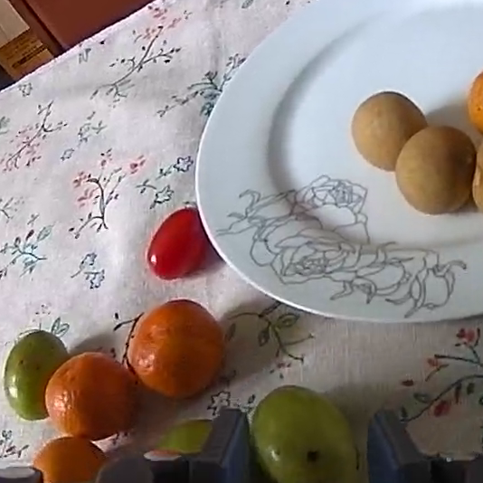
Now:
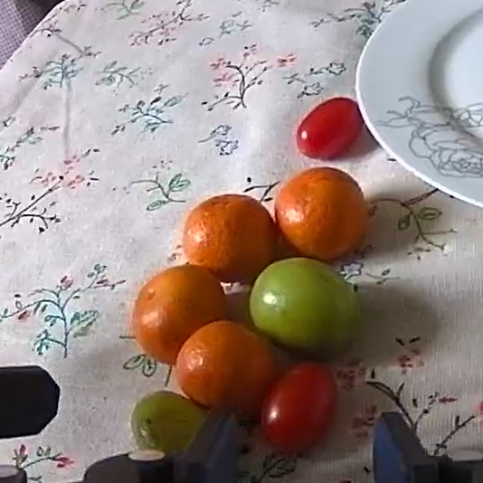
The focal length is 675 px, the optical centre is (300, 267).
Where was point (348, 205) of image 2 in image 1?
[198, 338]
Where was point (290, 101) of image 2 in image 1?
[144, 215]
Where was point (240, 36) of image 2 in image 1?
[96, 142]
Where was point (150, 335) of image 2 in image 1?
out of view
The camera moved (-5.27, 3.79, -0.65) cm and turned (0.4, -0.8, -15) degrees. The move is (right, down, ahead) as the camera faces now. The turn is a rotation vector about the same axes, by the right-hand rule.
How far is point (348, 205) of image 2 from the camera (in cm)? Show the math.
In image 1: (198, 338)
Lens distortion: small
With the camera's turn undone = (198, 338) rotated by (-0.4, 0.8, 15) degrees = (192, 315)
Shift in x = 192 − 348 = -156 px
Pixels from centre = 192 − 300 = -108 px
Depth = (focal length × move right − pixels from centre × move ahead) ÷ shift = (675 × (-5.27) − (-108) × (-0.65)) ÷ (-156) = (-3557.25 − 70.2) ÷ (-156) = -3627.45 ÷ (-156) = 23.3 cm
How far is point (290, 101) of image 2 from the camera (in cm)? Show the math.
In image 1: (144, 215)
Lens distortion: small
With the camera's turn undone = (144, 215) rotated by (-0.4, 0.8, 15) degrees = (172, 183)
Shift in x = 172 − 290 = -118 px
Pixels from centre = 172 − 300 = -128 px
Depth = (focal length × move right − pixels from centre × move ahead) ÷ shift = (675 × (-5.27) − (-128) × (-0.65)) ÷ (-118) = (-3557.25 − 83.2) ÷ (-118) = -3640.45 ÷ (-118) = 30.9 cm
